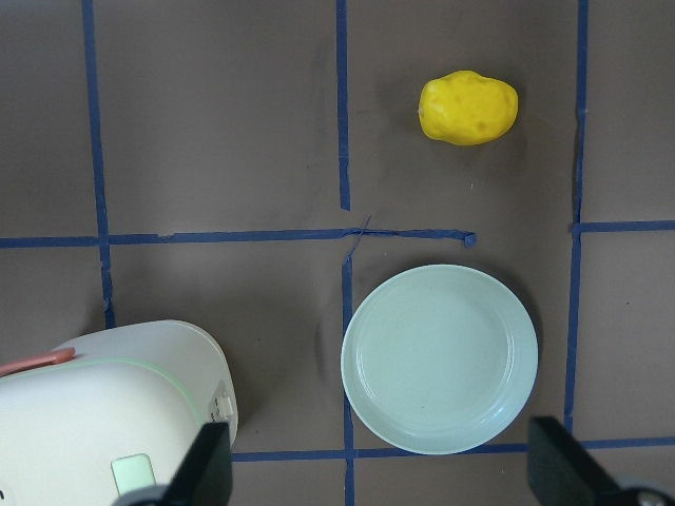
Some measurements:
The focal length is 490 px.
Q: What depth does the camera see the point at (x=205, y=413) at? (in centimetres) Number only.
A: 37.6
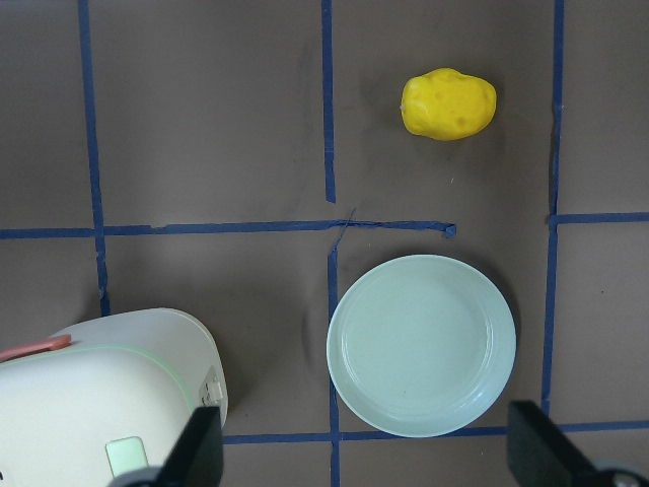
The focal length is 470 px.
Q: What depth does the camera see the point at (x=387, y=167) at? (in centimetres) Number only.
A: 49.0
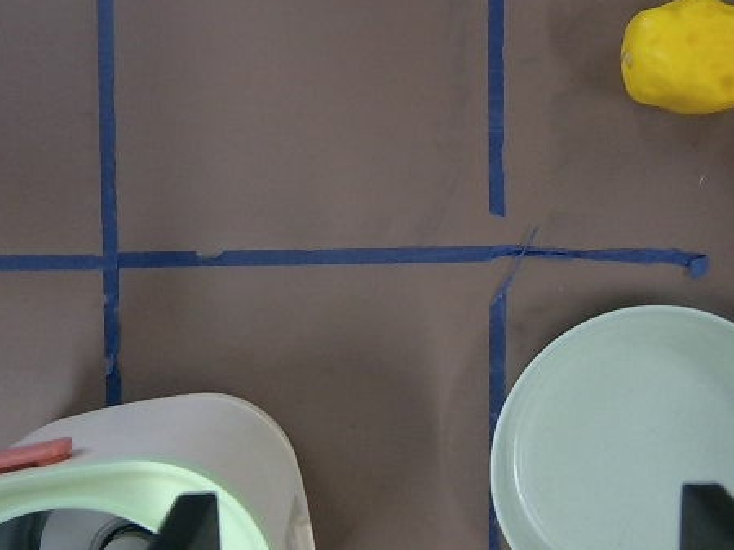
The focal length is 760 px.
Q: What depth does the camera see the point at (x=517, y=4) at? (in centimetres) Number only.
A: 45.6
